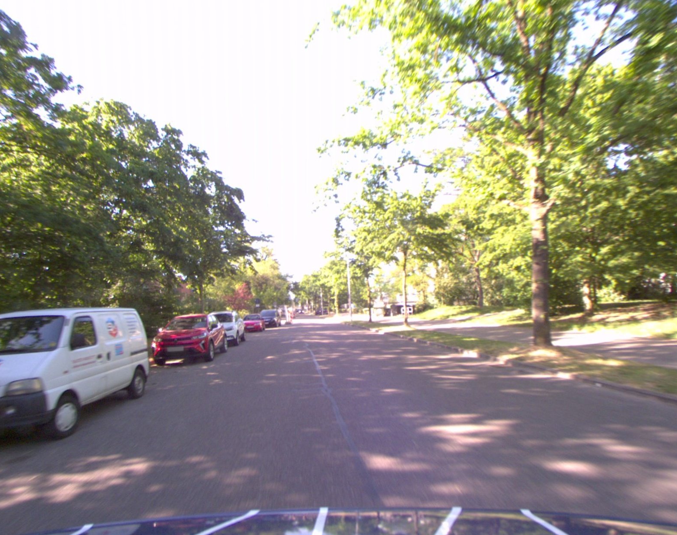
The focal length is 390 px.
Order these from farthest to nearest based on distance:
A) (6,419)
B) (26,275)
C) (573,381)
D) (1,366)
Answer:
(26,275) → (573,381) → (1,366) → (6,419)

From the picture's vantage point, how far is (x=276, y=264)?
64033 millimetres

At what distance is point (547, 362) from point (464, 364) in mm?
2215

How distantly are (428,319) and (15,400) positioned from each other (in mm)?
31210

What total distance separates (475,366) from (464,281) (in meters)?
34.5

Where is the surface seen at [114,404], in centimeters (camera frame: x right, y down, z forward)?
(-441, 270, 729)

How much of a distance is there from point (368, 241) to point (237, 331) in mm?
8855

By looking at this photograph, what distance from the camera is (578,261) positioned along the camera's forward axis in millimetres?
15839

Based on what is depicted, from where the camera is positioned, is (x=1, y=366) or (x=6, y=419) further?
(x=1, y=366)

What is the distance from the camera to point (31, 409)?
4410 millimetres

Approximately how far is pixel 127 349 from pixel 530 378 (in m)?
8.29

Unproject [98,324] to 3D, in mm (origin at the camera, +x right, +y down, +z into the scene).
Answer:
(-3977, 945, 6267)

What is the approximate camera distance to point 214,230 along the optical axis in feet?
75.2

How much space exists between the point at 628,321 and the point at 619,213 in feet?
14.7

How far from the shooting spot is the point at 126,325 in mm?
7269

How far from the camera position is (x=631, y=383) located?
722cm

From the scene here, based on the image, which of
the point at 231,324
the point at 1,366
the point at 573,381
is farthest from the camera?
the point at 231,324

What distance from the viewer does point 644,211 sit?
1497cm

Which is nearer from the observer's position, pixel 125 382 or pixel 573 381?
pixel 125 382

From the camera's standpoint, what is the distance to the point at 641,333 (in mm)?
13779

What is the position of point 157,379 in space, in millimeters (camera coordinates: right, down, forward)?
(-4896, 3012, 10148)

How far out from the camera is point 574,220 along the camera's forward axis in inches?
588

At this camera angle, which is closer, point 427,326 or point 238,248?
point 427,326
